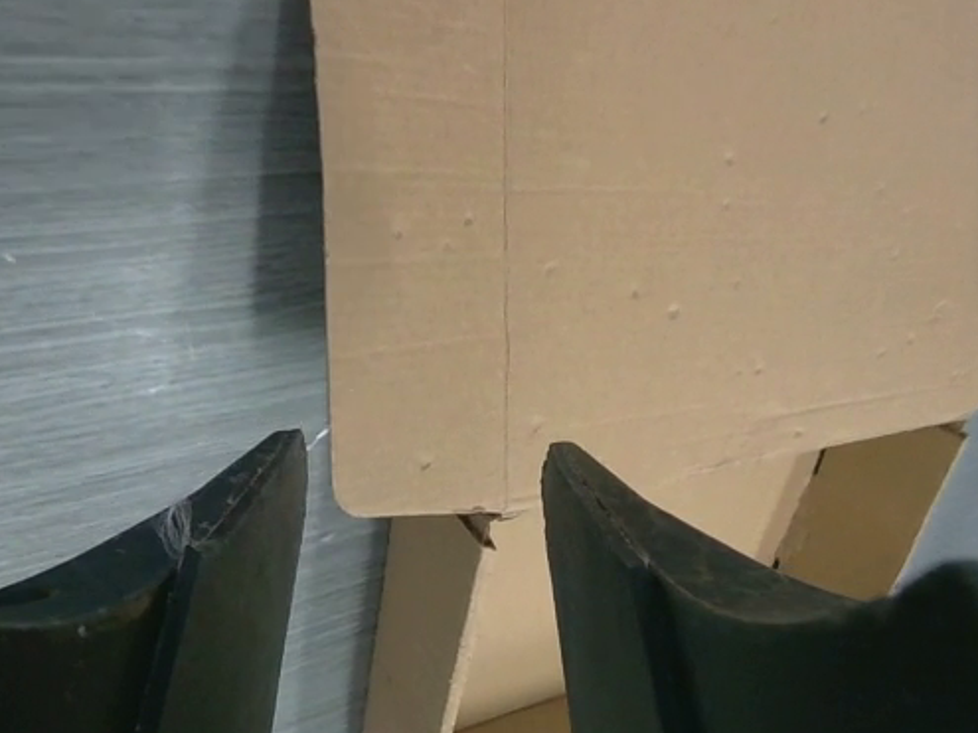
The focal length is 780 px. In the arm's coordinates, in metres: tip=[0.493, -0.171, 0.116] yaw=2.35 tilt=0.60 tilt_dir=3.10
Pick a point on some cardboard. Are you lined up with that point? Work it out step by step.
Cardboard: at (692, 151)
Spot straight below the gripper: (315, 320)
Gap right in the image ≈ 0.133 m
Gap up in the image ≈ 0.027 m
Image right, in the arm's axes = (cos(yaw), sin(yaw)) = (cos(2.35), sin(2.35)) = (-0.703, 0.711)
Image up, in the arm's axes = (-sin(yaw), cos(yaw)) = (-0.711, -0.703)
Move = gap right * image right + gap up * image up = 0.133 * (-0.703, 0.711) + 0.027 * (-0.711, -0.703) = (-0.113, 0.076) m
New position = tip + move = (0.493, -0.171) + (-0.113, 0.076) = (0.380, -0.095) m
Length of the move = sqrt((-0.113)^2 + 0.076^2) = 0.136 m
Lined up (within 0.02 m)? 0.136 >= 0.02, so no
